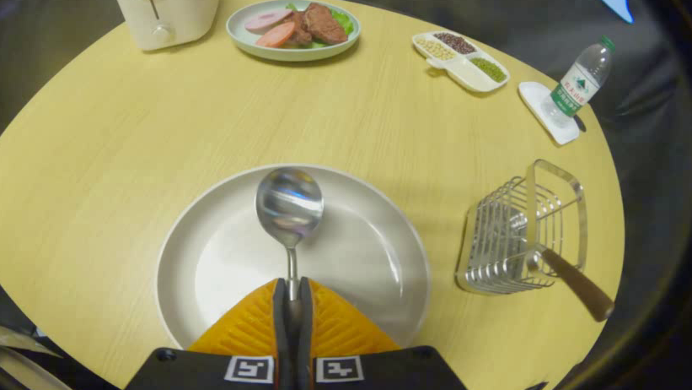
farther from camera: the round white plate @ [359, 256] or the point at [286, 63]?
The point at [286, 63].
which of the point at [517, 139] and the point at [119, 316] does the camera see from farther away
The point at [517, 139].
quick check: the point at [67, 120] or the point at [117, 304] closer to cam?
The point at [117, 304].
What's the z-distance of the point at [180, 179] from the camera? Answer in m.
0.237 m.
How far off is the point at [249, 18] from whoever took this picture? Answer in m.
0.351 m.
